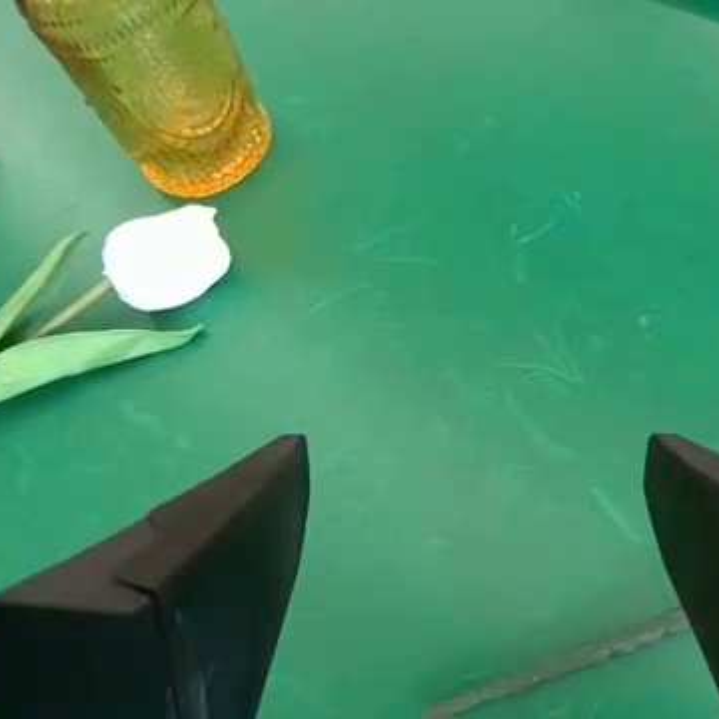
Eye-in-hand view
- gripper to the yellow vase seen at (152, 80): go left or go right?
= left
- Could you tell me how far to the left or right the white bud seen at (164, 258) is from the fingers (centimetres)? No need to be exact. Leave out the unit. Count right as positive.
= -11
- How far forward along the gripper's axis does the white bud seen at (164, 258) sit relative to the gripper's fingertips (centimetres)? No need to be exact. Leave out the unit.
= 15
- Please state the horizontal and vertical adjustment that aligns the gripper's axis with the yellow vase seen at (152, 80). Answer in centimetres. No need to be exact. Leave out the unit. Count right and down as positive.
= (-11, -7)
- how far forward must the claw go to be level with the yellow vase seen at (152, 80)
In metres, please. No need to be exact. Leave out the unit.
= 0.16
